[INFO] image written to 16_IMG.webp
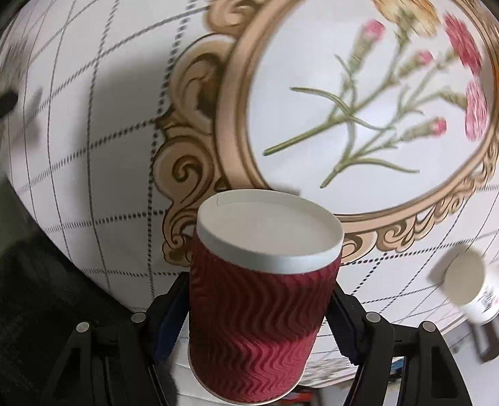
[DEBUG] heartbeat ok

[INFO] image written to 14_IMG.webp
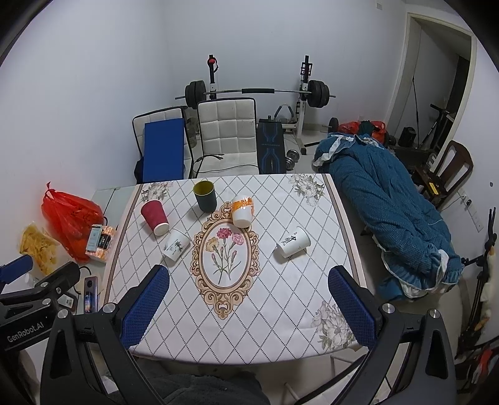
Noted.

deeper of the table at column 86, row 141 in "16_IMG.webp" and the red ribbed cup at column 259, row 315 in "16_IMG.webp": table
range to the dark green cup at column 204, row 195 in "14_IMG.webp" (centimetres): 62
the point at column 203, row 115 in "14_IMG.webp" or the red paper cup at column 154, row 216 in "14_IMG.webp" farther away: point at column 203, row 115 in "14_IMG.webp"
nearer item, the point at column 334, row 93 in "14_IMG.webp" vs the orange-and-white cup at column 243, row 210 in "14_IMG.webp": orange-and-white cup at column 243, row 210 in "14_IMG.webp"
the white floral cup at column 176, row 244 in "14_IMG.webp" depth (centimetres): 56
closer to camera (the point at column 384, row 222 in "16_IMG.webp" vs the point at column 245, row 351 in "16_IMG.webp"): point at column 245, row 351 in "16_IMG.webp"
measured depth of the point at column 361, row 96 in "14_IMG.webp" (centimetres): 196
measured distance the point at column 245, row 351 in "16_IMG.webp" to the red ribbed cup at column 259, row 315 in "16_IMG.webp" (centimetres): 2
